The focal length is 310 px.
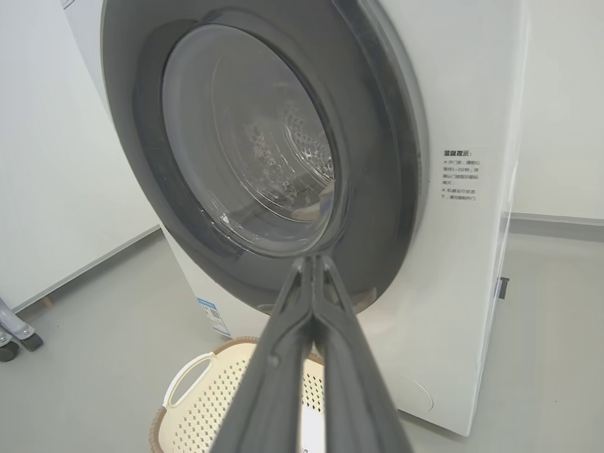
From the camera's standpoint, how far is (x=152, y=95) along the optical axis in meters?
0.426

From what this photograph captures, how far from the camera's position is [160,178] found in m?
0.499

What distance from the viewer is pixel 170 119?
0.456 meters

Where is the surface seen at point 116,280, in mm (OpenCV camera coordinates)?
(-680, 200, 1148)

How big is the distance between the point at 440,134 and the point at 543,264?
707 mm

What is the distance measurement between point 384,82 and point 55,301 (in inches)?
53.52

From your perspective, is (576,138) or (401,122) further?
(576,138)

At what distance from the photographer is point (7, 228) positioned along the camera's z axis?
3.136 ft

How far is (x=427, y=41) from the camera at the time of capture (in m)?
0.221

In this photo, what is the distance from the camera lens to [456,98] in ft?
0.752

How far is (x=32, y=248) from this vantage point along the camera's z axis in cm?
101.5

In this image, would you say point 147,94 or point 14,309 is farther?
point 14,309

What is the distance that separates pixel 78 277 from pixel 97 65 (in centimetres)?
106.0

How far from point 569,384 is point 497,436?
16.7 centimetres

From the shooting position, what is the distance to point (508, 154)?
0.234 metres

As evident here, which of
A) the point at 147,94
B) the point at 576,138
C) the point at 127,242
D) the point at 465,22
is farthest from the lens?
the point at 127,242

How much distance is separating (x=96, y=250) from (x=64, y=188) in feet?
0.816

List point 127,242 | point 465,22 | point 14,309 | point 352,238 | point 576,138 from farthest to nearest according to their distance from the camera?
point 127,242 > point 14,309 > point 576,138 > point 352,238 > point 465,22

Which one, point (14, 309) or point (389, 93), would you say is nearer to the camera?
point (389, 93)

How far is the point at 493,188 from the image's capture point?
247mm

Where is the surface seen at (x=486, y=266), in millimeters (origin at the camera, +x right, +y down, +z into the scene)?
(178, 39, 286)

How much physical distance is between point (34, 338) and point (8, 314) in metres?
0.143

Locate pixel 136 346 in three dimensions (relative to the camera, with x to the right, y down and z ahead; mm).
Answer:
(-434, 316, 820)
